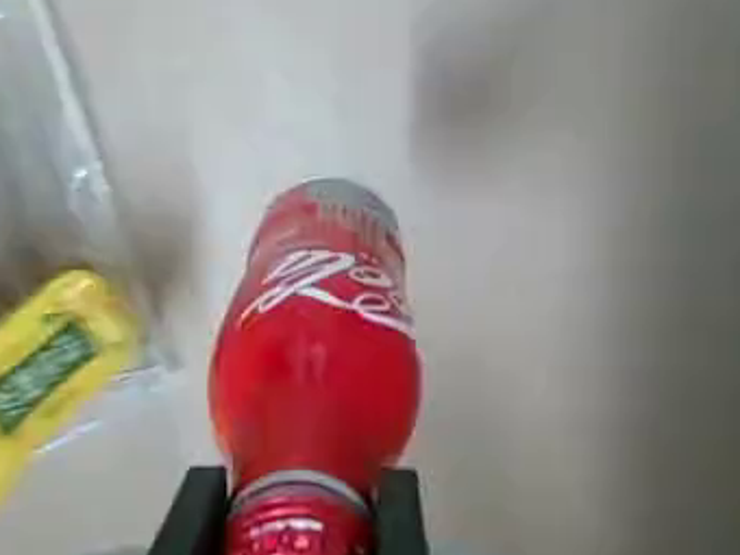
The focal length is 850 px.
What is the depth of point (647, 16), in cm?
39.4
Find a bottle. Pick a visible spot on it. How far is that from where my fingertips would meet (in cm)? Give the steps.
Where the fingertips would meet: at (305, 512), depth ≈ 15.6 cm
Bottle: at (310, 355), depth ≈ 18.2 cm
Ahead = object depth - fingertip depth = 18.2 - 15.6 = 2.6 cm
Right of the fingertips ≈ 0.0 cm
Down from the fingertips ≈ -2.5 cm
Total distance = sqrt(ahead^2 + right^2 + down^2) = sqrt(2.6^2 + 0.0^2 + (-2.5)^2) = 3.6 cm
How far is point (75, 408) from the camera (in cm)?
40.8
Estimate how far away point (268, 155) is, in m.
0.44
